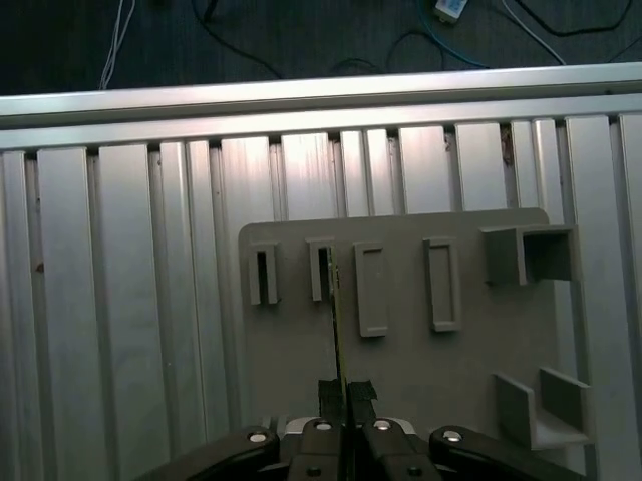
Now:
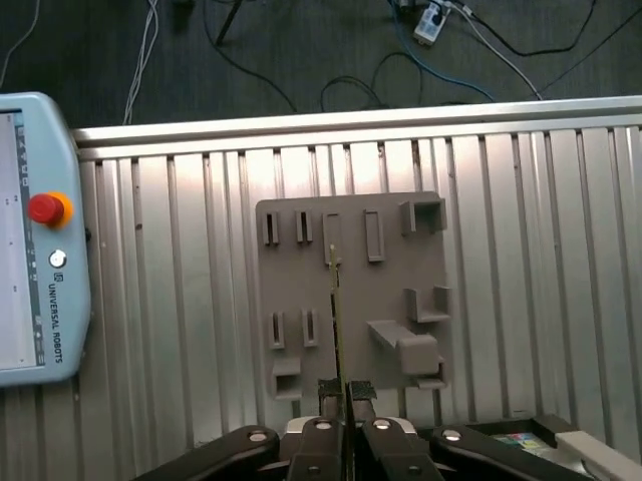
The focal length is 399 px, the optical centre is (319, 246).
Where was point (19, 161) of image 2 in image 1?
out of view
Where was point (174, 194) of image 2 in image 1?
[98, 212]
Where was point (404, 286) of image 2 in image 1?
[491, 368]
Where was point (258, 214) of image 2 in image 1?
[242, 248]
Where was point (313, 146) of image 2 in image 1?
[337, 132]
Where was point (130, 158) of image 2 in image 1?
[24, 152]
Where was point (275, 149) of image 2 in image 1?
[272, 137]
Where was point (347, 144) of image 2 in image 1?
[394, 129]
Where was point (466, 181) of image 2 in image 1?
[590, 190]
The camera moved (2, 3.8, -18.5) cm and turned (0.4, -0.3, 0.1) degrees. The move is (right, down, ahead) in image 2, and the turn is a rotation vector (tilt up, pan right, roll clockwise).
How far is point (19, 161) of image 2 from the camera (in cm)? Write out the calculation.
In image 1: out of view, so can't triangulate
Depth by eye: about 40.0 cm
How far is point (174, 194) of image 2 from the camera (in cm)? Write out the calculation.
In image 1: (98, 212)
Lens distortion: small
Corrected for the turn = (98, 212) rotated by (-0.4, 0.3, -0.1) degrees = (101, 215)
Disparity in x = 101 - 174 = -73 px
Pixels from centre = 101 - 319 = -218 px
Depth = (focal length * move right - pixels from centre * move ahead) / disparity = (399 * 2 - (-218) * (-18.5)) / (-73) = (798 - 4033) / (-73) = -3235 / (-73) = 44.3 cm
